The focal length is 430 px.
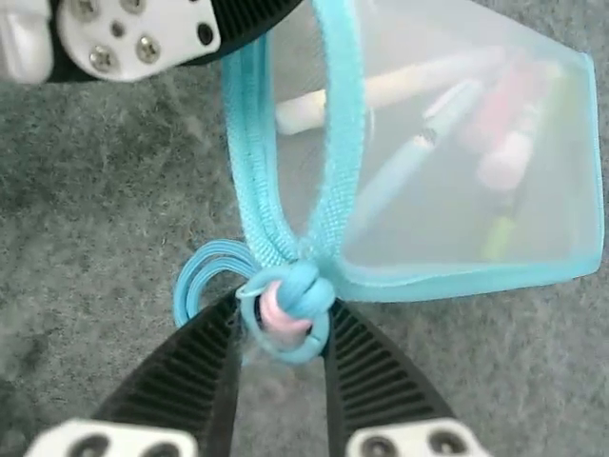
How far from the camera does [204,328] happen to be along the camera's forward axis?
0.106 metres

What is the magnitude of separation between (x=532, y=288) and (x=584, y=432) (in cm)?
10.3

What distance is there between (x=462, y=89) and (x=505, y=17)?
5.7 centimetres

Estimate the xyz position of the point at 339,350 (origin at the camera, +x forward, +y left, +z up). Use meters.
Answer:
(0.105, -0.006, -0.030)

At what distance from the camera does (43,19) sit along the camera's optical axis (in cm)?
9.0

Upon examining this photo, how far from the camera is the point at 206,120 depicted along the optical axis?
0.221 meters

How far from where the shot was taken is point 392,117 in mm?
227

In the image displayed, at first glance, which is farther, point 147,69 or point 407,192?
point 407,192

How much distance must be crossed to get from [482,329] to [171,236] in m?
0.186

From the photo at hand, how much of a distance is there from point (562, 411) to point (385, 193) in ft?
0.601

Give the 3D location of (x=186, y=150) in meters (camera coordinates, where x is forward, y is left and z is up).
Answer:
(0.220, 0.065, 0.040)

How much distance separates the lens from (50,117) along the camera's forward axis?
0.678 ft

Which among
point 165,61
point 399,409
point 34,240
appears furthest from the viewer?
point 34,240

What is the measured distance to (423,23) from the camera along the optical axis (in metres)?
0.229

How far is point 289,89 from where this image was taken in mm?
213

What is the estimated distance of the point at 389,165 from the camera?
22.7 cm

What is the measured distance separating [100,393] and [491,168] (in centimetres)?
23.6

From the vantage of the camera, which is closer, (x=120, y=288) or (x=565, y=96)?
(x=120, y=288)

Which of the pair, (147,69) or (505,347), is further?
(505,347)

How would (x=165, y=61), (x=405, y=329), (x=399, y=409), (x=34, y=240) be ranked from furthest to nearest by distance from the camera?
(x=405, y=329)
(x=34, y=240)
(x=165, y=61)
(x=399, y=409)

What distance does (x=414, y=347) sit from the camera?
0.248m

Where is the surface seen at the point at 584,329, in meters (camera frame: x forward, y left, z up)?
(0.271, -0.171, -0.064)

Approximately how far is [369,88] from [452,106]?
0.157 feet
